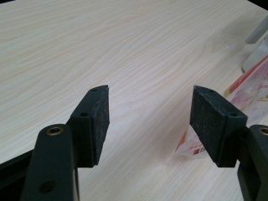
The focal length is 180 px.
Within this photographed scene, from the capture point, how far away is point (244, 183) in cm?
6.8

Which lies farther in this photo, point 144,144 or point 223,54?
point 223,54

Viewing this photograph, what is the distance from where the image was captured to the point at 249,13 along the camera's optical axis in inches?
18.83

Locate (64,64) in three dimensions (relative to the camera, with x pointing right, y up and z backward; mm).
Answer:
(-112, 59, -297)

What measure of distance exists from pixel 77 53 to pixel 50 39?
0.059 meters

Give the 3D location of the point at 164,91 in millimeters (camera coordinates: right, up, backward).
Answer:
(49, 14, -289)

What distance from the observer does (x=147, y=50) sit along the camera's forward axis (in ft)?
1.114

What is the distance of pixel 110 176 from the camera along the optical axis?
0.686 ft

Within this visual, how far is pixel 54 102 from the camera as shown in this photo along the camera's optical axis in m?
0.255

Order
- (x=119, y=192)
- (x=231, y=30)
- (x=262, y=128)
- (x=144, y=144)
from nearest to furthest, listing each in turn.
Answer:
(x=262, y=128) < (x=119, y=192) < (x=144, y=144) < (x=231, y=30)

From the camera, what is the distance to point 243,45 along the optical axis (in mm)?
388

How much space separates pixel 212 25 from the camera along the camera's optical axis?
419 millimetres

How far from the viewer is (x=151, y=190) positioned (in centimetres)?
20.5

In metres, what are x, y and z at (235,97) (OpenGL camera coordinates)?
(0.065, 0.002, -0.115)

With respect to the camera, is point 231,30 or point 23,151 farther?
point 231,30

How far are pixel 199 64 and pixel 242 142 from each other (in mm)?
286

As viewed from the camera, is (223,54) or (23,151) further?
(223,54)

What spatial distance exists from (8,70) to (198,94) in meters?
0.288

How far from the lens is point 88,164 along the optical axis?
0.082 m

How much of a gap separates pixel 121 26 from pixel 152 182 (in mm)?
299

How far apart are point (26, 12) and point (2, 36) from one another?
0.081m

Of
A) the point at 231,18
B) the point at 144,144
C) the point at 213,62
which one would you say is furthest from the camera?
the point at 231,18

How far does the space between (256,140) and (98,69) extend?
10.39 inches
